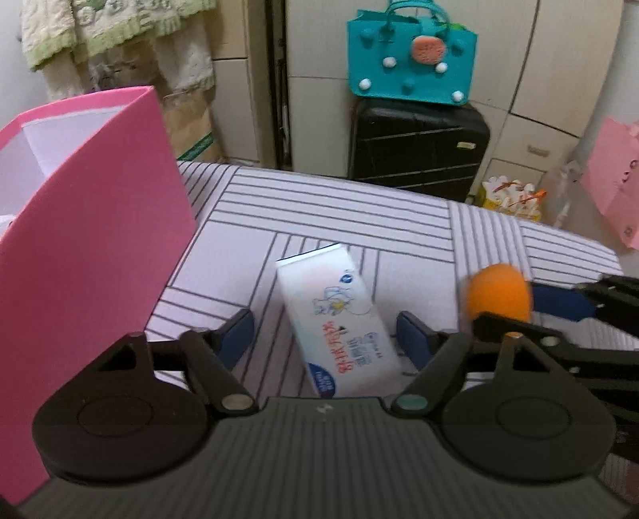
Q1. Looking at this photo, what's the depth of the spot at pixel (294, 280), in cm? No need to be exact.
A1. 16 centimeters

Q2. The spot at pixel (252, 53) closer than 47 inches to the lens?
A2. yep

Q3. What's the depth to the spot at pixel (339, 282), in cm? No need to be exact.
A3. 16 centimeters

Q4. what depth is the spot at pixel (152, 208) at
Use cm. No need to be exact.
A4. 15 centimeters

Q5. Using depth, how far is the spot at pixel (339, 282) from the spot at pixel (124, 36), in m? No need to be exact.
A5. 0.76 meters

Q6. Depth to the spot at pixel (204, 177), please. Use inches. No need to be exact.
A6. 10 inches

